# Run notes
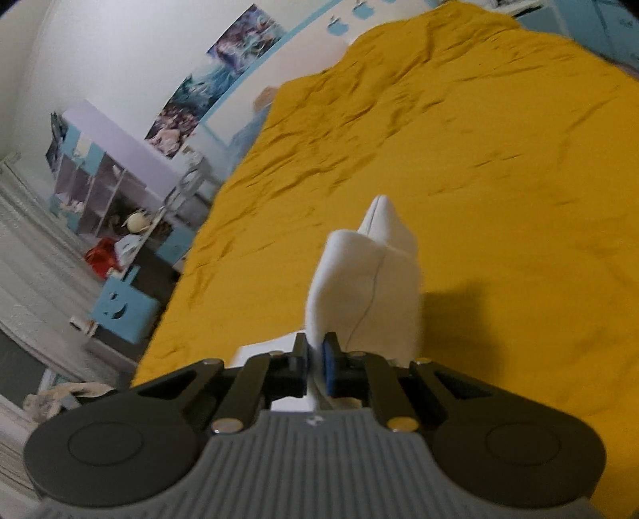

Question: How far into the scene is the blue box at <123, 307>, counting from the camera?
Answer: Depth: 179.9 cm.

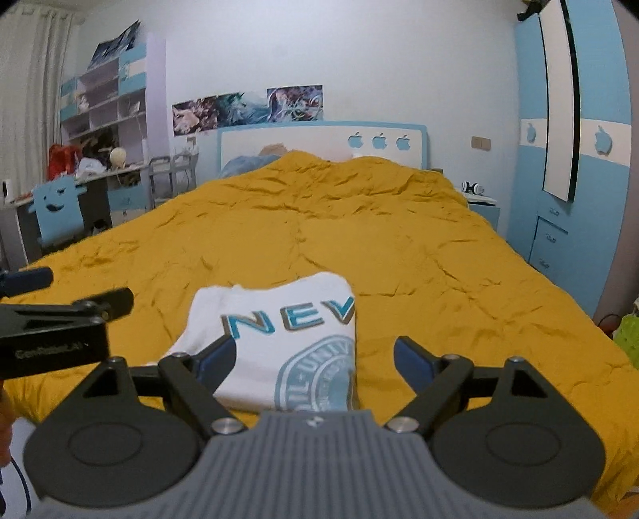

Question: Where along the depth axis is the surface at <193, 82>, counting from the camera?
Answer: The surface at <193, 82> sits about 192.2 cm away.

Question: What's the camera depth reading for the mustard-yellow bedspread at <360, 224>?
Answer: That's 97.1 cm.

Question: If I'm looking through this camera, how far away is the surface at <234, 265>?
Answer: The depth is 68.0 cm.

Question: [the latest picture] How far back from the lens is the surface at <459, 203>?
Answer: 129.9 cm.

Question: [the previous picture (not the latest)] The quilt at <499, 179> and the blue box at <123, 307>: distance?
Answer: Roughly 220.9 cm in a straight line.

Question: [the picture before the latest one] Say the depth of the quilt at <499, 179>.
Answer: The quilt at <499, 179> sits about 32.4 cm away.

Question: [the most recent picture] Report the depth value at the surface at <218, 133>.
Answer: The surface at <218, 133> sits about 205.7 cm away.

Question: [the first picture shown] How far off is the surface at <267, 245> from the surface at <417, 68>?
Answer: I get 72.3 cm.

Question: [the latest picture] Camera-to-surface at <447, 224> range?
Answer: Approximately 95.2 cm.

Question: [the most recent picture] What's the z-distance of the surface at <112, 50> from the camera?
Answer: Looks like 167.1 cm.

